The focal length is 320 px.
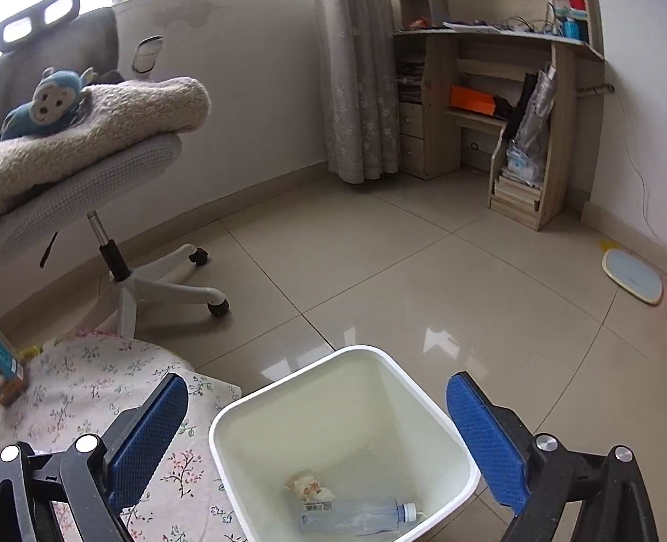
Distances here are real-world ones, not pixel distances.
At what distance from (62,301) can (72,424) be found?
1.068 m

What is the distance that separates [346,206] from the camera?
51.10 inches

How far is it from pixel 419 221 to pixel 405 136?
51.4 cm

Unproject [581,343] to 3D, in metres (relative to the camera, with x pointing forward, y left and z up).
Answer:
(0.611, -0.631, -0.172)

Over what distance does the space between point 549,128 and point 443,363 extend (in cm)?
84.9

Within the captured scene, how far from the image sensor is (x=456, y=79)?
4.140 ft

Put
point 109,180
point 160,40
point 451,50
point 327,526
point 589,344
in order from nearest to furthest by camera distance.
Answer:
1. point 327,526
2. point 109,180
3. point 160,40
4. point 589,344
5. point 451,50

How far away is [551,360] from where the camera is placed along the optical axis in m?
0.599

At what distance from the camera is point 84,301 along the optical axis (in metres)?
0.990

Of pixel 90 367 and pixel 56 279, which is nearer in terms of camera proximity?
pixel 90 367

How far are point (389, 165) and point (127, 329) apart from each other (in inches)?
48.59

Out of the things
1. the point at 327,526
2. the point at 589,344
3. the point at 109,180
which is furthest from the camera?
the point at 589,344

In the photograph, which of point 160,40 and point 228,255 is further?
point 228,255

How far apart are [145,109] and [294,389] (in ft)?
1.783

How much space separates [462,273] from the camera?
886mm

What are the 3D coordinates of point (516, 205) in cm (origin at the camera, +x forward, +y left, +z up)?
(106.7, -70.1, 25.9)

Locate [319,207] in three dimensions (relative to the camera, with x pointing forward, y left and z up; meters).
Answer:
(1.306, 0.058, 0.262)

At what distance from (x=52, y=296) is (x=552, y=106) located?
6.710ft

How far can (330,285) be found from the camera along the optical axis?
0.908 meters

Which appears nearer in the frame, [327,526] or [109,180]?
[327,526]

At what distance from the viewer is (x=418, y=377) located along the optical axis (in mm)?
636

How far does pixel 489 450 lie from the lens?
7.4 cm

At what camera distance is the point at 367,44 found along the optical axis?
3.389 ft
